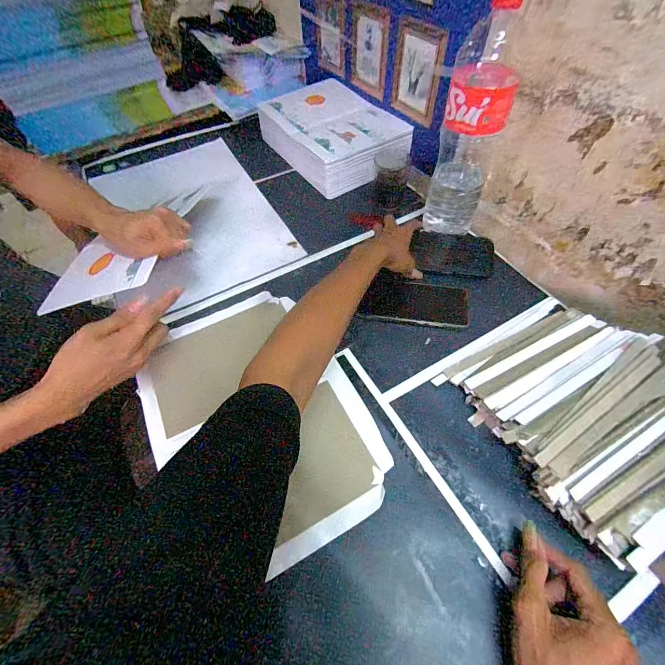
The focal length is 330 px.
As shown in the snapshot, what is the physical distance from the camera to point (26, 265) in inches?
21.39

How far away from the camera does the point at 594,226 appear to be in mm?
490

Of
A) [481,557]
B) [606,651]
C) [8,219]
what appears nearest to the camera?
[606,651]

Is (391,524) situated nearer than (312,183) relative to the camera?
Yes

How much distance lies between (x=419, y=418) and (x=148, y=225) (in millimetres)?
436

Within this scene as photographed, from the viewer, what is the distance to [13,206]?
1.745 ft

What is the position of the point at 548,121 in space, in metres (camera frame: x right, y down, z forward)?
(0.310, -0.304, 0.478)

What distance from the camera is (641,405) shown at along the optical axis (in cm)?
37.1

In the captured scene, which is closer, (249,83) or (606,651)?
(606,651)

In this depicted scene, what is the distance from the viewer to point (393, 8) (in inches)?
23.69

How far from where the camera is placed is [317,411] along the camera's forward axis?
43.7cm

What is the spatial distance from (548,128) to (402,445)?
1.628ft

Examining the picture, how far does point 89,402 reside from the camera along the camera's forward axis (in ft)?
1.224

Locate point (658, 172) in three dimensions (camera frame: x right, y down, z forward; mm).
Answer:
(396, -194, 403)

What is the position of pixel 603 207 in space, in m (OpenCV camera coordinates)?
(0.383, -0.176, 0.470)

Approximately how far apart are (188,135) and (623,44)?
851mm

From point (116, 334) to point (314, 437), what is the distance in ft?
0.856

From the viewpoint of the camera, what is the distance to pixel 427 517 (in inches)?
14.21

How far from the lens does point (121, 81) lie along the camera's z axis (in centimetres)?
74.6

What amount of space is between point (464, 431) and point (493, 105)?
413 millimetres

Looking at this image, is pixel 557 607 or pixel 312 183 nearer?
pixel 557 607

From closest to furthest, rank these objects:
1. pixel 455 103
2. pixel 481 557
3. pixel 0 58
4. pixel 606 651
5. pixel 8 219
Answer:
1. pixel 606 651
2. pixel 481 557
3. pixel 455 103
4. pixel 8 219
5. pixel 0 58

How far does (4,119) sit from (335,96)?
67.0 cm
